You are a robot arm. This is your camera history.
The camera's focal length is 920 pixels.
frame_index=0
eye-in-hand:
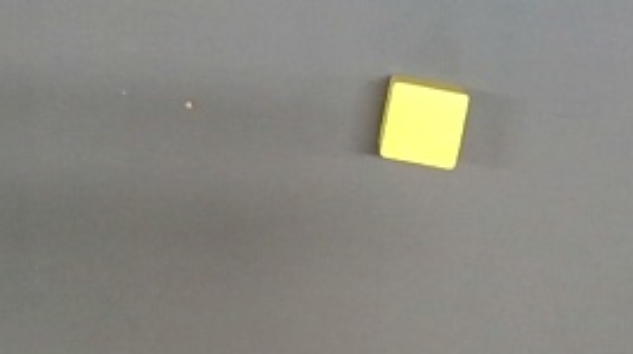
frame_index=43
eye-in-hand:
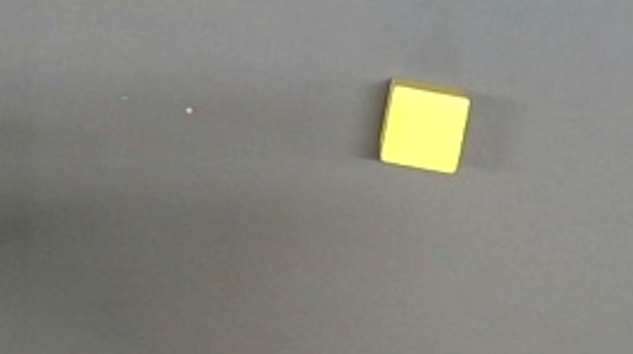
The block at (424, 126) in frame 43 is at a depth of 579 mm.
